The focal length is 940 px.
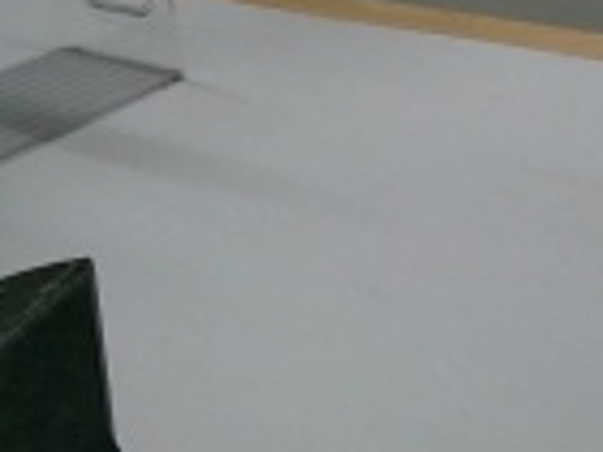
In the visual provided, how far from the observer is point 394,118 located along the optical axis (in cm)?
41.4

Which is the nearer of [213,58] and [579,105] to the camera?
[579,105]

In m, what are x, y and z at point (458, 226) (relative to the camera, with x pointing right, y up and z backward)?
(0.056, 0.000, -0.326)

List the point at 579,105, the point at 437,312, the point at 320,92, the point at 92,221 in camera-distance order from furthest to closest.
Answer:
the point at 320,92
the point at 579,105
the point at 92,221
the point at 437,312

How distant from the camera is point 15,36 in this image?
444 mm

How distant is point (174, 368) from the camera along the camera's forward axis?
27.7 cm

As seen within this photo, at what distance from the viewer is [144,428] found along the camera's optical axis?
0.839 ft

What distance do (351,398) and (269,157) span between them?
161 millimetres

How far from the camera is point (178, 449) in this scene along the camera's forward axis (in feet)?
0.810

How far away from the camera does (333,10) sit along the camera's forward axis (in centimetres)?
60.5

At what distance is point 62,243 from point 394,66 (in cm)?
19.4

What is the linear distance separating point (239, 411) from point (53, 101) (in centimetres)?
25.2

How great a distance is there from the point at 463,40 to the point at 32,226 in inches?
9.47

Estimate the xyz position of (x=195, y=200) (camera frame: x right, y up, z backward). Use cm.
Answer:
(-3.9, 1.0, -36.8)

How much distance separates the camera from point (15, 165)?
411 millimetres

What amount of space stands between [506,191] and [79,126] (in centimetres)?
20.4

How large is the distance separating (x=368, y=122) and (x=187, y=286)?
0.133m

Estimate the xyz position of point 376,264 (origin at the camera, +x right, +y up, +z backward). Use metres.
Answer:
(0.026, -0.013, -0.310)

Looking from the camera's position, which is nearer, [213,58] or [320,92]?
[320,92]

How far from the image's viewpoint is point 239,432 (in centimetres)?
24.9

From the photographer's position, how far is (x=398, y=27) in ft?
1.704

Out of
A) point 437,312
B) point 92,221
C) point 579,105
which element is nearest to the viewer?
point 437,312
